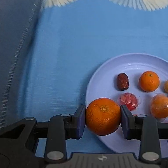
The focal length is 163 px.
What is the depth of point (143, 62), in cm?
31.5
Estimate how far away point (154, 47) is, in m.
0.36
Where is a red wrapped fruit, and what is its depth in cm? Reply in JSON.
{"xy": [129, 99], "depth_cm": 25.1}
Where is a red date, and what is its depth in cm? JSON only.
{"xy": [122, 81], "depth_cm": 28.2}
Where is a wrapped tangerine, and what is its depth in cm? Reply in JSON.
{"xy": [161, 106], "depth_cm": 24.1}
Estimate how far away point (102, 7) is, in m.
0.44
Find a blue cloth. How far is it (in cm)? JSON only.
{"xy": [152, 41], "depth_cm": 37.7}
